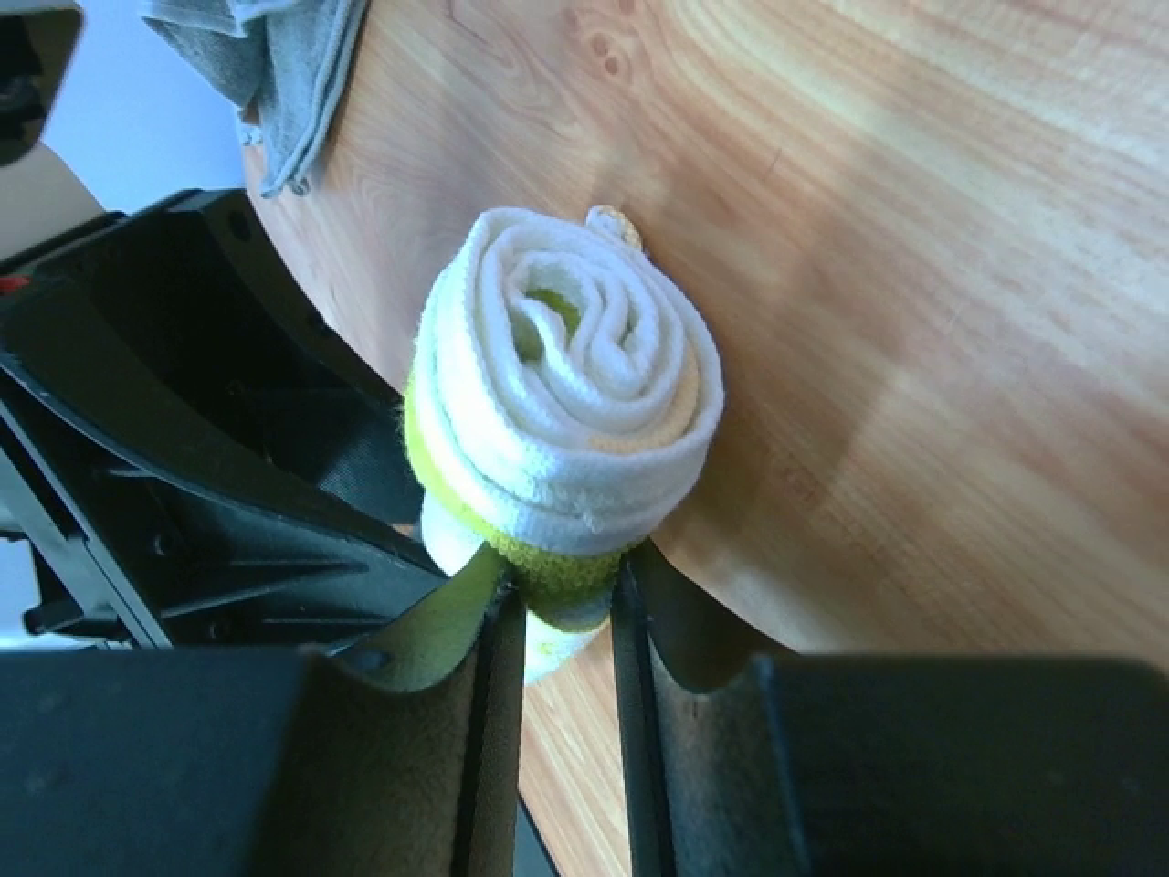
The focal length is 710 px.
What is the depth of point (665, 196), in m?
0.127
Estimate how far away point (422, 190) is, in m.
0.226
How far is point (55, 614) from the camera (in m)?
0.177
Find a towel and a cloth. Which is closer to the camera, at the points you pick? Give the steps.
Towel: at (567, 384), depth ~ 10.4 cm
Cloth: at (278, 55), depth ~ 29.4 cm
Depths: 10.4 < 29.4
Answer: towel
